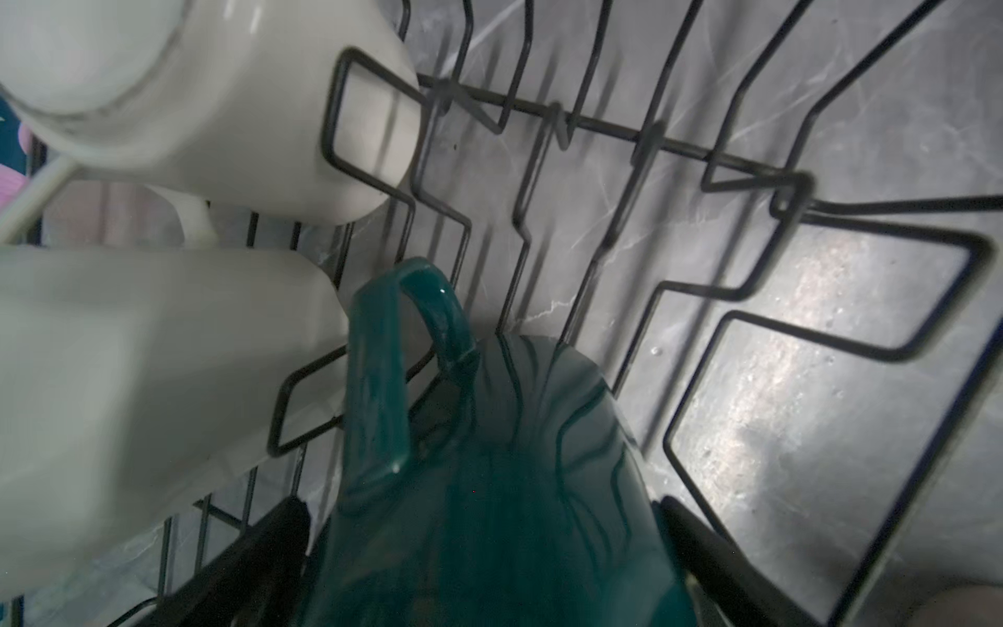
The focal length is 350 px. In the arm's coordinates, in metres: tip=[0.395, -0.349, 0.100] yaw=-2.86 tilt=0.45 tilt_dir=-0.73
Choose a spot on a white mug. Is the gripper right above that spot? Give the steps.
White mug: pixel (175, 94)
Where the gripper would land: (524, 411)
Offset right in the picture ≈ -0.059 m
Offset up in the picture ≈ 0.096 m
Picture right, in the arm's axes = (cos(yaw), sin(yaw)) = (cos(-2.86), sin(-2.86)) = (-0.961, -0.278)
Picture up, in the arm's axes = (-sin(yaw), cos(yaw)) = (0.278, -0.961)
Move = offset right × picture right + offset up × picture up = -0.059 × (-0.961, -0.278) + 0.096 × (0.278, -0.961) = (0.083, -0.076) m
Goal = tip + move = (0.395, -0.349) + (0.083, -0.076) = (0.478, -0.425) m
Length of the move = √(0.083² + (-0.076)²) = 0.113 m
Lined up (within 0.02 m)? 0.113 ≥ 0.02, so no
